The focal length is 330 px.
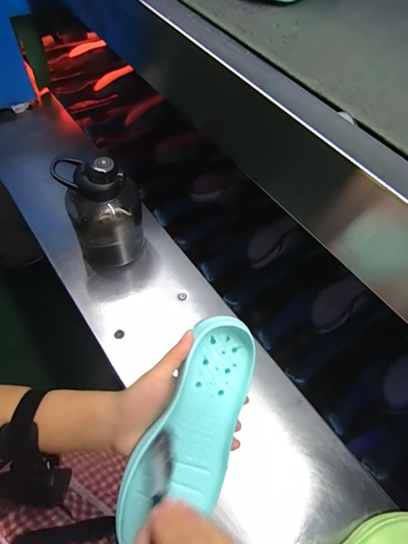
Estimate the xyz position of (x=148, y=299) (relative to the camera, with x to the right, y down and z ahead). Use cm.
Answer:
(-10.7, 5.2, 63.5)

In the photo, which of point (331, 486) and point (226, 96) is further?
point (226, 96)

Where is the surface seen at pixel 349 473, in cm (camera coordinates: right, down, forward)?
(23.0, 31.6, 51.9)

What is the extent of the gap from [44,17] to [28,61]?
13.7cm

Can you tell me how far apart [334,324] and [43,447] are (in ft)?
1.821

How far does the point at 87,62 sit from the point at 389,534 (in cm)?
144.5

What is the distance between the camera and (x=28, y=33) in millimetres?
788

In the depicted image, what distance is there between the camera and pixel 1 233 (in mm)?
1147

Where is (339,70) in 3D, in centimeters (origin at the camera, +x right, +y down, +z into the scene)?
(14.3, -21.2, 33.7)

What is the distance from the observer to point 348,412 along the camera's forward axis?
23.99 inches

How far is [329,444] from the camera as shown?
539 millimetres

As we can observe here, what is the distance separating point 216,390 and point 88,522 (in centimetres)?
22.0

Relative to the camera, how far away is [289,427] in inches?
21.39

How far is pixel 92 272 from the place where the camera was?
2.140ft

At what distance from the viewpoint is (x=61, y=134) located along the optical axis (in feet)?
3.348

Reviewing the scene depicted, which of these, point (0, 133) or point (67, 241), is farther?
point (0, 133)

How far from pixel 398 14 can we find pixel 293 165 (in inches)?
13.45

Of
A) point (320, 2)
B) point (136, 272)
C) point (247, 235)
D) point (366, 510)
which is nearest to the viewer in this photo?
point (320, 2)

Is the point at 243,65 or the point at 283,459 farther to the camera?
the point at 283,459

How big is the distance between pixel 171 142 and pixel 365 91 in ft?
2.131

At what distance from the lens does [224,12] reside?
386 mm

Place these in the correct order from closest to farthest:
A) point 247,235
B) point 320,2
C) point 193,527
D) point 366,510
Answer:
1. point 193,527
2. point 320,2
3. point 366,510
4. point 247,235

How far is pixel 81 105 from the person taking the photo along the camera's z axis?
1086 mm
